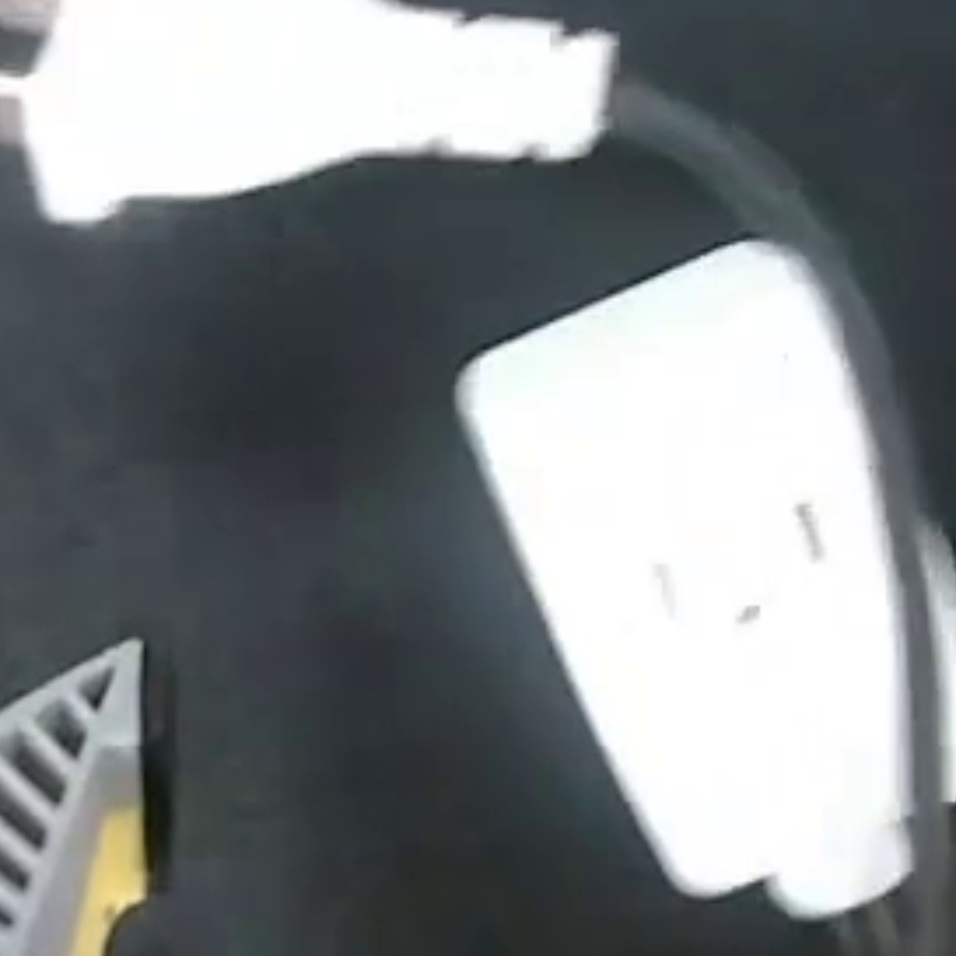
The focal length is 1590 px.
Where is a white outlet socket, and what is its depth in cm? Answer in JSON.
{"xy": [740, 551], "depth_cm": 13.1}
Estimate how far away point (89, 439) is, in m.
0.143
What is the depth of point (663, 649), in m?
0.133
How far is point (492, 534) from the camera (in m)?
0.146
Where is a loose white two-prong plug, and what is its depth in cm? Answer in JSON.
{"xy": [218, 61], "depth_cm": 11.7}
